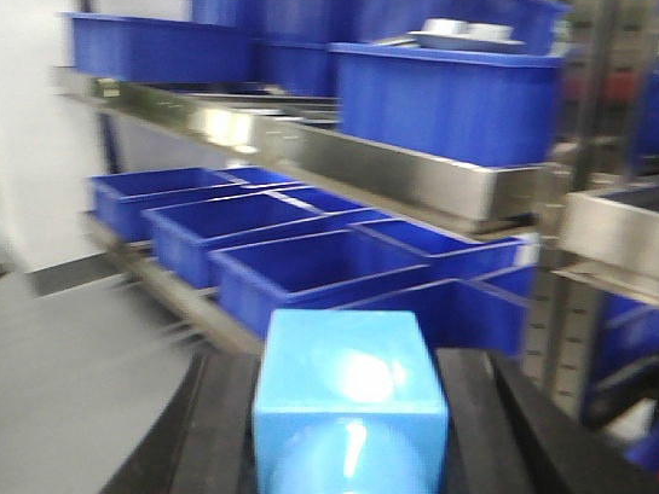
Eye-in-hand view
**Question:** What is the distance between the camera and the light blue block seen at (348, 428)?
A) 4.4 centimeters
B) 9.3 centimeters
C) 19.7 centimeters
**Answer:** B

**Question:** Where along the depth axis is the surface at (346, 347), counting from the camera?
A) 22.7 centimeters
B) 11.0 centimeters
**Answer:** B

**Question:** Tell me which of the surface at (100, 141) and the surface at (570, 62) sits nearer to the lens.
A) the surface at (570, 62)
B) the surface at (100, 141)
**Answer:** A

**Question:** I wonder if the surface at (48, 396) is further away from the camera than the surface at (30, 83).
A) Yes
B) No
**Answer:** B

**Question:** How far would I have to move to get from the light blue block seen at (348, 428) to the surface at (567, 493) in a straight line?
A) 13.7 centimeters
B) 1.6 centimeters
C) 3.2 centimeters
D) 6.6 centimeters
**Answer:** C

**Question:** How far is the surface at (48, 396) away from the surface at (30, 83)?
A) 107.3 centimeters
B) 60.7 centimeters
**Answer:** A

